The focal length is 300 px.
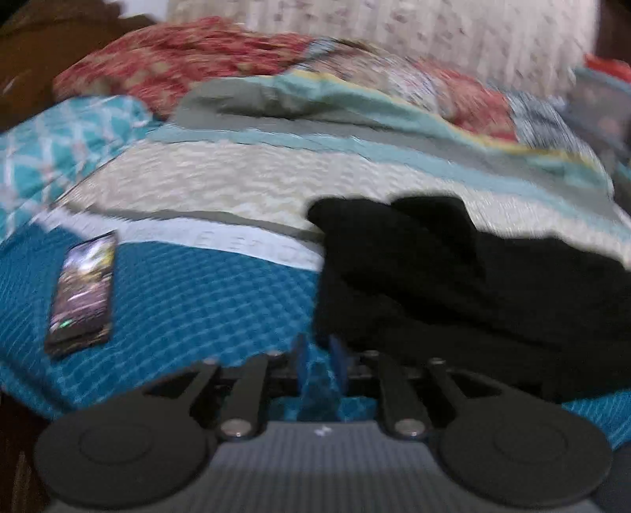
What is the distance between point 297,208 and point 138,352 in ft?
0.733

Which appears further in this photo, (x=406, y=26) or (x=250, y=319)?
(x=406, y=26)

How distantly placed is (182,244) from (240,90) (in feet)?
1.885

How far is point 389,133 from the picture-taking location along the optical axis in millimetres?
604

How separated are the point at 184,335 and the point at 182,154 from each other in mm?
395

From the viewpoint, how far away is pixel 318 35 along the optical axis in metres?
0.958

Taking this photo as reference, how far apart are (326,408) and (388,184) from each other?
342mm

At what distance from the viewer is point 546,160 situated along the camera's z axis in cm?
60.8

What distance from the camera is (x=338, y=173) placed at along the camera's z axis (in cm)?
41.4

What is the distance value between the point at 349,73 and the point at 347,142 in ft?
1.054

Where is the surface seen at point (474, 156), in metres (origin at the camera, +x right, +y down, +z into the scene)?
(0.345, -0.264, 0.573)

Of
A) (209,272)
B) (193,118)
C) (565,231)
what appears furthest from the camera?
(193,118)

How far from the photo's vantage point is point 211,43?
69.3cm

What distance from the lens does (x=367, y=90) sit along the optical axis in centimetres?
60.5

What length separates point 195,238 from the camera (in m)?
0.266

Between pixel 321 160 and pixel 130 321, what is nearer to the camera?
pixel 130 321

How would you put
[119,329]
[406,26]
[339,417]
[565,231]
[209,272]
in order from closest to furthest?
[339,417]
[119,329]
[209,272]
[565,231]
[406,26]

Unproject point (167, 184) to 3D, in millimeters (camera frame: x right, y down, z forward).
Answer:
(-219, -124, 360)

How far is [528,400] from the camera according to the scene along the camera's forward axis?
59 millimetres

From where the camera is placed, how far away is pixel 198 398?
0.228 ft

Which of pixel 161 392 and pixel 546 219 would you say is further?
pixel 546 219

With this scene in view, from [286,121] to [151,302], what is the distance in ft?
1.898

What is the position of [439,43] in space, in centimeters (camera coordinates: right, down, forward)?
(53.3, -104.3, 96.3)
